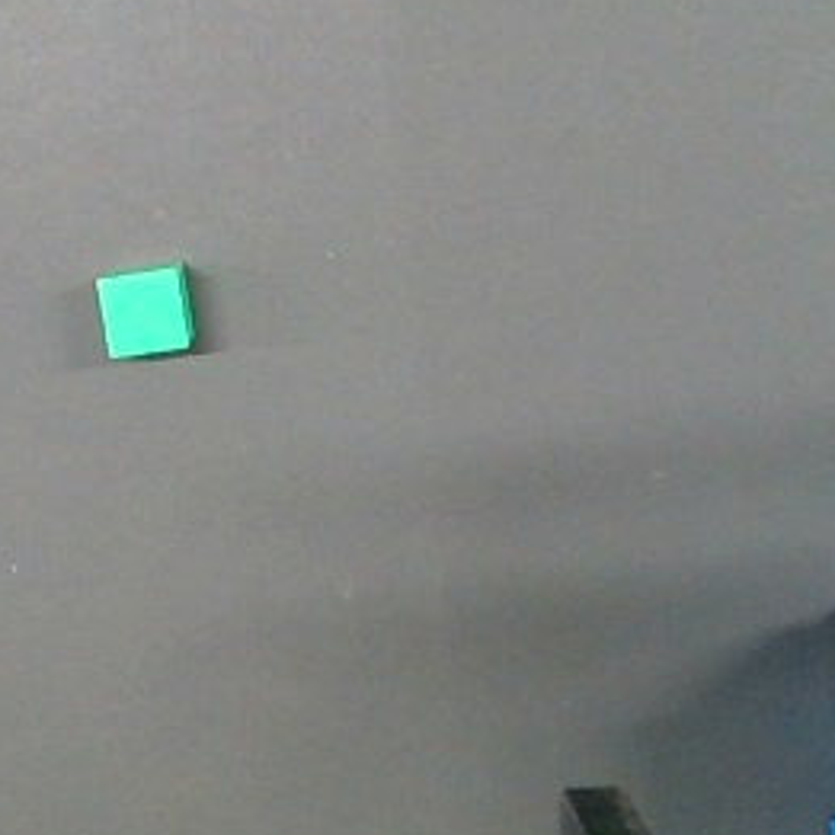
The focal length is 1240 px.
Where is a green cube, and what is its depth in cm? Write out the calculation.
Location: (145, 308)
Edge pixels: (101, 320), (193, 307)
Apparent span = √((193 - 101)² + (320 - 307)²) = 93 px
Real span ≈ 4.0 cm
Depth = focal length × real span / apparent span = 1240 × 4.0 / 93 = 53.3 cm
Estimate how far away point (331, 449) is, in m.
0.583
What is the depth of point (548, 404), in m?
0.577
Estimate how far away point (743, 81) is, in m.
0.547
